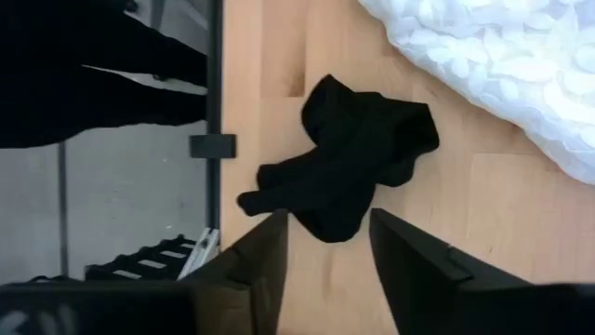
**Question:** Suppose the picture is shown in a mirror. Does the white fabric at <507, 49> then appear on the left?
**Answer:** yes

**Question:** Suppose another picture is butted against this photo's right edge. Is the white fabric at <507, 49> nearer that shared border than the opposite edge?
**Answer:** yes

